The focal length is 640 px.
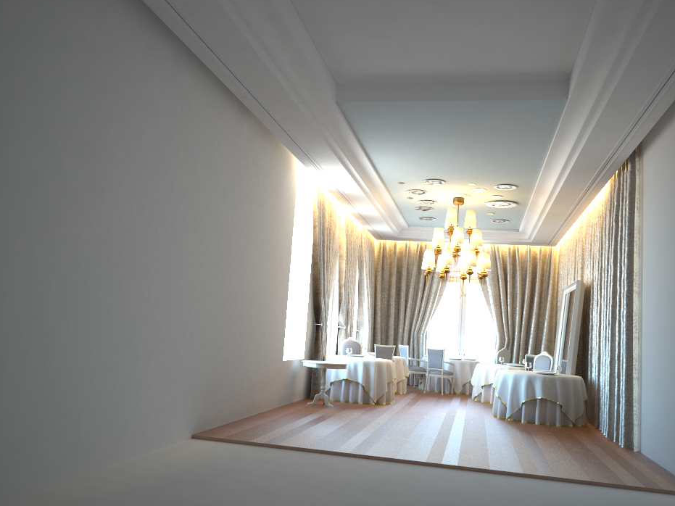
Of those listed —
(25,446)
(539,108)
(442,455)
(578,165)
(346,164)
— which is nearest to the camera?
(25,446)

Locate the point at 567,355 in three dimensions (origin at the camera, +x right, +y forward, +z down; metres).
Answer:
(4.57, 12.87, 2.04)

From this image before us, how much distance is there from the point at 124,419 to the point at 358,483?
226 cm

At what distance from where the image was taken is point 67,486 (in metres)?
5.01

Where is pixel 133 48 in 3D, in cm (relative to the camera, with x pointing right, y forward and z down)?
(-188, 588, -188)

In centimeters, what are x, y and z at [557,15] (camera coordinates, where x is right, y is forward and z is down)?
(218, 638, -235)

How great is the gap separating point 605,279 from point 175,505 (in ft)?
28.4

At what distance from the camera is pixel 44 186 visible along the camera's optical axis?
476 cm

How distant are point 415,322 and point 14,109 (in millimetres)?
14697

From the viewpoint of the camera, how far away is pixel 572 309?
13.0 meters

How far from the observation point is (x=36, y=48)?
182 inches

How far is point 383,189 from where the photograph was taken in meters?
13.2

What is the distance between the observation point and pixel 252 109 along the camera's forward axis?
8.21 meters

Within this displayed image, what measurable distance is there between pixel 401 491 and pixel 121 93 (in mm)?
4319

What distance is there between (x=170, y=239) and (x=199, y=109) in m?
1.61

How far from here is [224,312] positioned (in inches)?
326

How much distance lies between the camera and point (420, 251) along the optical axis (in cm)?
1861

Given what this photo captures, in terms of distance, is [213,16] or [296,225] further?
[296,225]

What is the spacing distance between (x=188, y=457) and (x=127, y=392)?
0.95m

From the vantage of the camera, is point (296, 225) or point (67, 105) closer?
point (67, 105)

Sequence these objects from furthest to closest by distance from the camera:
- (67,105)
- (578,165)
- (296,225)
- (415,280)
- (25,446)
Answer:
(415,280) → (296,225) → (578,165) → (67,105) → (25,446)

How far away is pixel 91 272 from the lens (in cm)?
539
